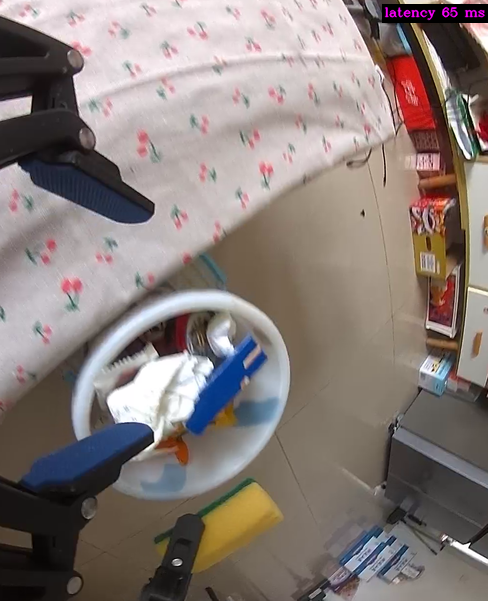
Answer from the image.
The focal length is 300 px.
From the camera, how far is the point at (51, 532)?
~4.6 centimetres.
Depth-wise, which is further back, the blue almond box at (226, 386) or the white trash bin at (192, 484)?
The white trash bin.
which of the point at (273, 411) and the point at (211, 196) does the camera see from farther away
The point at (273, 411).
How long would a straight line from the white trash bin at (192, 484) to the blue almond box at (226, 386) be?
~14.0 centimetres.
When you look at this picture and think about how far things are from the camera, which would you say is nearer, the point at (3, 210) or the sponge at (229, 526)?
The point at (3, 210).
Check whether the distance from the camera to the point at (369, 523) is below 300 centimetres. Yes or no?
Yes.
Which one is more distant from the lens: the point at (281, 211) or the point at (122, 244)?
The point at (281, 211).
